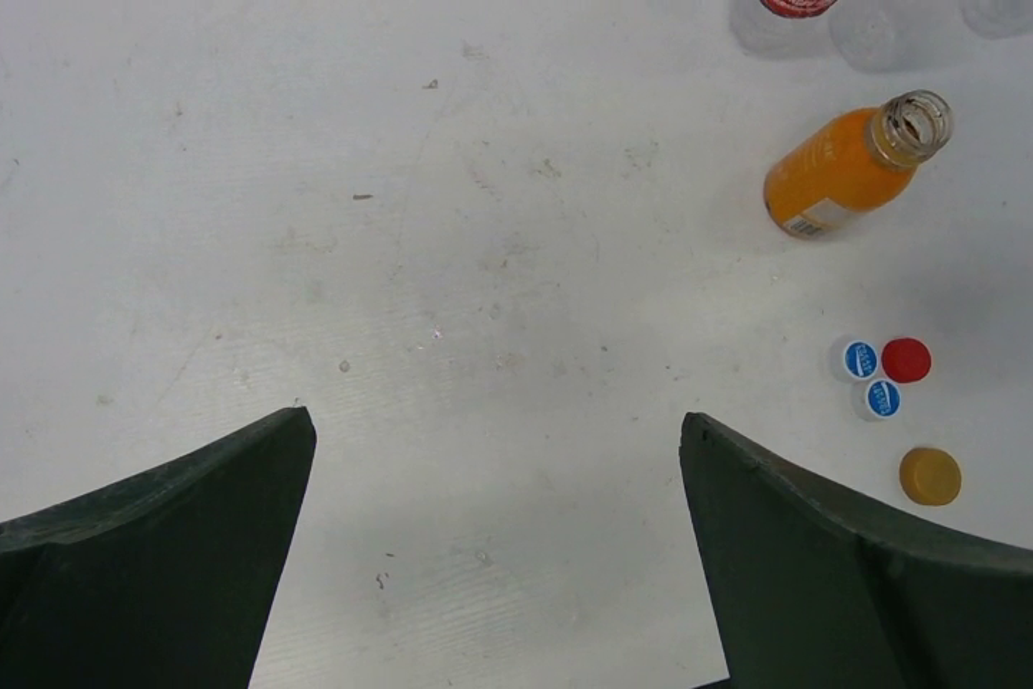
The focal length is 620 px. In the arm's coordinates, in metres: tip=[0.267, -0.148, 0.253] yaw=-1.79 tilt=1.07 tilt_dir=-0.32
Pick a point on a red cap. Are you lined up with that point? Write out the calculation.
Red cap: at (906, 352)
Spot straight below the gripper: (437, 447)
Gap right in the image ≈ 0.328 m
Gap up in the image ≈ 0.071 m
Image right, in the arm's axes = (cos(yaw), sin(yaw)) = (cos(-1.79), sin(-1.79)) = (-0.217, -0.976)
Image up, in the arm's axes = (-sin(yaw), cos(yaw)) = (0.976, -0.217)
Move = gap right × image right + gap up × image up = 0.328 × (-0.217, -0.976) + 0.071 × (0.976, -0.217) = (-0.002, -0.336) m
Goal = tip + move = (0.267, -0.148) + (-0.002, -0.336) = (0.265, -0.484) m
Length of the move = √((-0.002)² + (-0.336)²) = 0.336 m
Lined up (within 0.02 m)? 0.336 ≥ 0.02, so no
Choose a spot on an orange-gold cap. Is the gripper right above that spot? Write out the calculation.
Orange-gold cap: at (931, 477)
Spot straight below the gripper: (437, 447)
Gap right in the image ≈ 0.341 m
Gap up in the image ≈ -0.016 m
Image right, in the arm's axes = (cos(yaw), sin(yaw)) = (cos(-1.79), sin(-1.79)) = (-0.217, -0.976)
Image up, in the arm's axes = (-sin(yaw), cos(yaw)) = (0.976, -0.217)
Move = gap right × image right + gap up × image up = 0.341 × (-0.217, -0.976) + (-0.016) × (0.976, -0.217) = (-0.090, -0.329) m
Goal = tip + move = (0.267, -0.148) + (-0.090, -0.329) = (0.177, -0.477) m
Length of the move = √((-0.090)² + (-0.329)²) = 0.341 m
Lined up (within 0.02 m)? 0.341 ≥ 0.02, so no
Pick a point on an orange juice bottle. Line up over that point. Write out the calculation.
Orange juice bottle: at (851, 168)
Spot straight below the gripper: (437, 447)
Gap right in the image ≈ 0.235 m
Gap up in the image ≈ 0.166 m
Image right, in the arm's axes = (cos(yaw), sin(yaw)) = (cos(-1.79), sin(-1.79)) = (-0.217, -0.976)
Image up, in the arm's axes = (-sin(yaw), cos(yaw)) = (0.976, -0.217)
Move = gap right × image right + gap up × image up = 0.235 × (-0.217, -0.976) + 0.166 × (0.976, -0.217) = (0.111, -0.265) m
Goal = tip + move = (0.267, -0.148) + (0.111, -0.265) = (0.378, -0.413) m
Length of the move = √(0.111² + (-0.265)²) = 0.287 m
Lined up before the move (within 0.02 m)? 0.287 ≥ 0.02, so no
